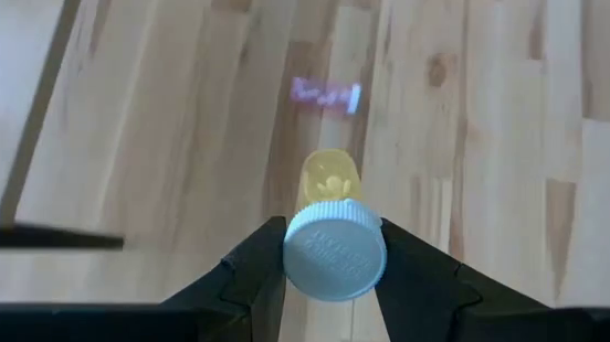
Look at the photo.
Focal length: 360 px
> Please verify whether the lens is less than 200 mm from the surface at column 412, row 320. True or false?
True.
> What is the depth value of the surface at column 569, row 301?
About 331 mm from the camera.
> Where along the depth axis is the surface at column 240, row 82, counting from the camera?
About 344 mm from the camera.
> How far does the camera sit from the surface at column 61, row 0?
That's 188 mm.
